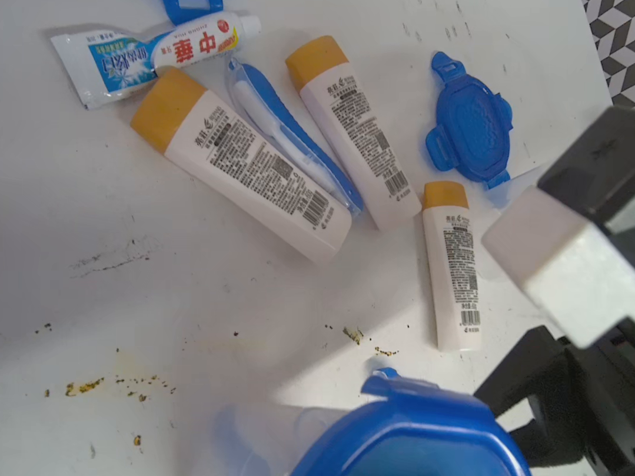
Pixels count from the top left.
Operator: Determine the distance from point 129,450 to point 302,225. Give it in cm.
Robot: 14.0
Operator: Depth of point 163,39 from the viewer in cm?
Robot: 22.7
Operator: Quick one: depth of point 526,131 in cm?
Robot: 40.5
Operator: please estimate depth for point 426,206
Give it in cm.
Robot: 29.8
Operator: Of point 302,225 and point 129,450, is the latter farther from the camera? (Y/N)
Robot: N
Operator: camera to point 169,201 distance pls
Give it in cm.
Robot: 21.8
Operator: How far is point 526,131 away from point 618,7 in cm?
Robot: 29.4
